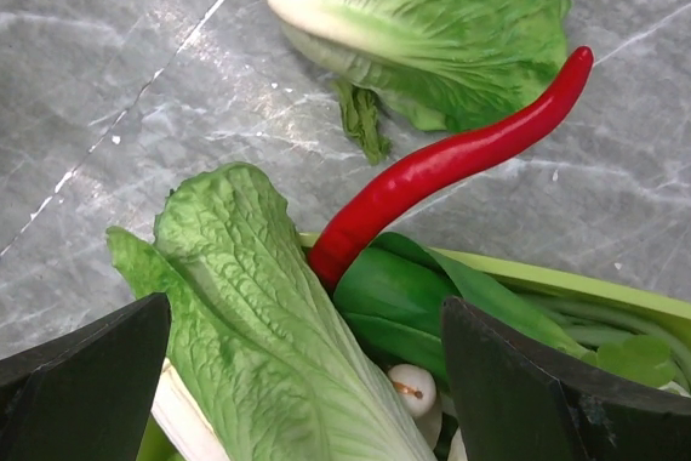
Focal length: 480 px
> If this photo were turned upside down, which would then appear higher in it: the red chili @ 444,166 or the pale cabbage?
the pale cabbage
> In 'from the camera, the red chili @ 444,166 is on the ___ of the pale cabbage', which option is correct, left or right?
right
> Suppose the picture were reflected as in a mirror. Where would the red chili @ 444,166 sit relative to the gripper, right or left?
left
> With a dark bar growing down from the image's top, would the pale cabbage stay uncovered longer than the red chili @ 444,166?
yes
